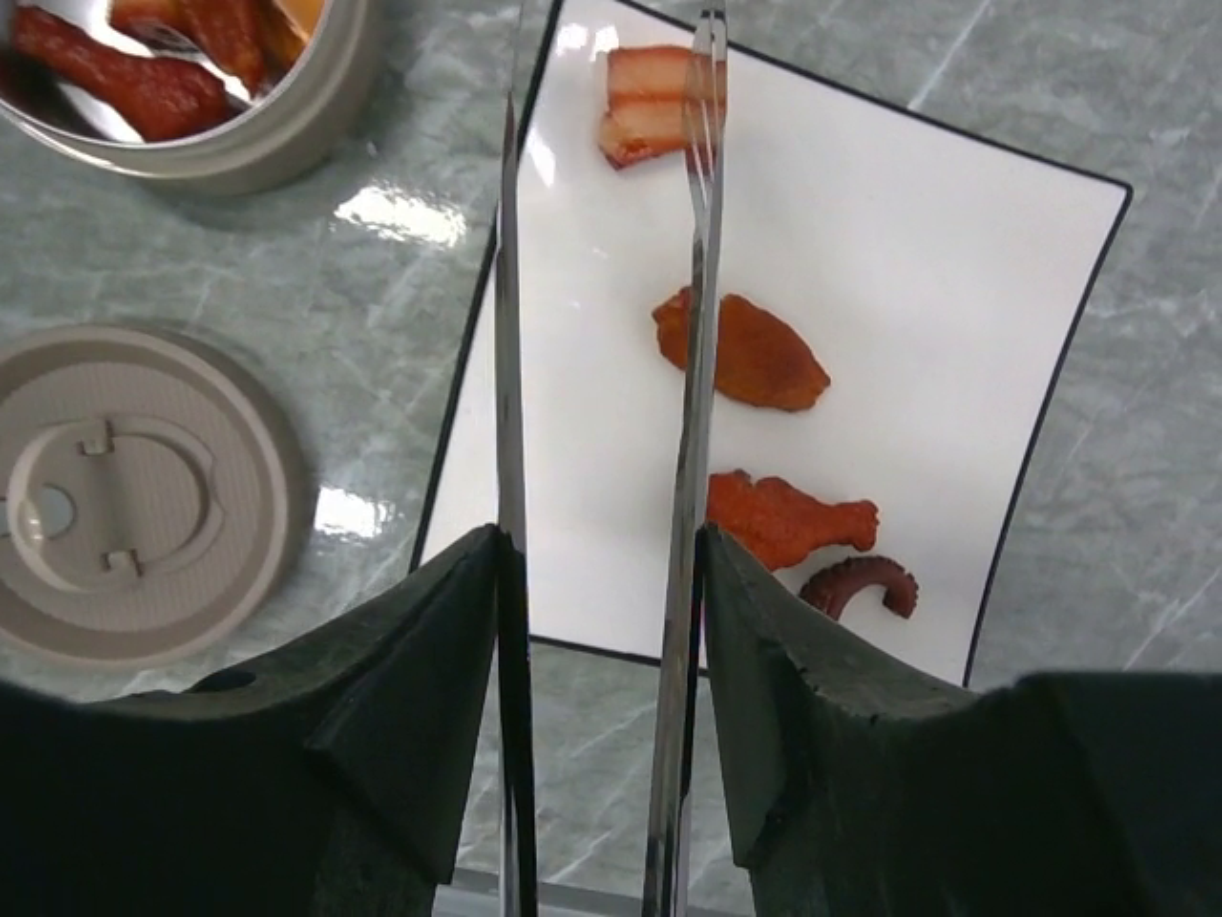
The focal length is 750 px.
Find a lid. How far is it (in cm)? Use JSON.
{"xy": [155, 491], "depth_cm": 24.4}
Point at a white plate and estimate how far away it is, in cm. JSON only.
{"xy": [930, 256], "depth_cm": 27.2}
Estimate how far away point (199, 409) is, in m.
0.248
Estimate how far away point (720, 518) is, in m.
0.253
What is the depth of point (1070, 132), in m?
0.288
